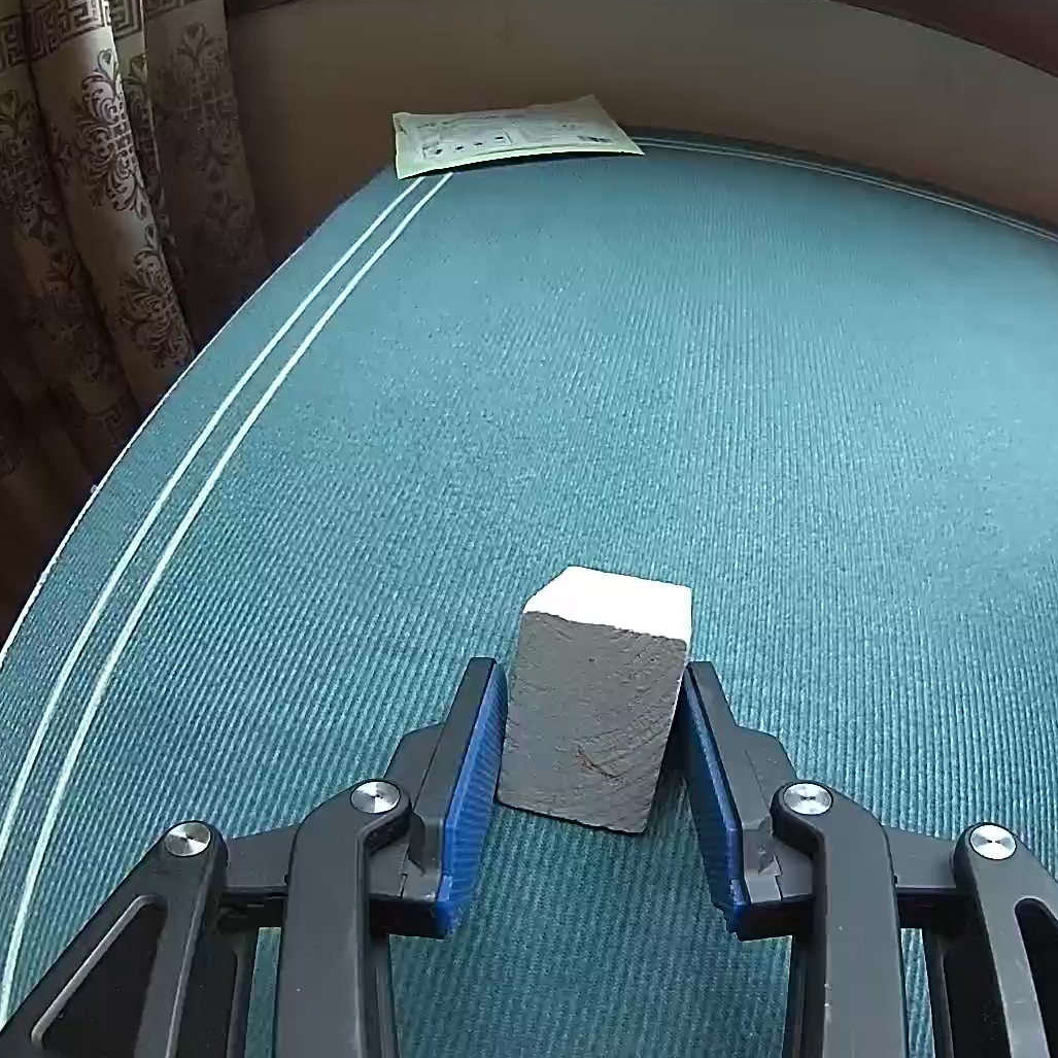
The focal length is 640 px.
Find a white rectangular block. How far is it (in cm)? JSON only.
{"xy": [595, 710], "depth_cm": 11.0}
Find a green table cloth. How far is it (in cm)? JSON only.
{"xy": [741, 389], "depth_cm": 19.8}
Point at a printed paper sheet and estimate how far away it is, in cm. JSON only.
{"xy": [507, 133], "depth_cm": 34.0}
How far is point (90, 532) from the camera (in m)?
0.15
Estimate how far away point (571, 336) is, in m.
0.21
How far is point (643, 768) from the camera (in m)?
0.11
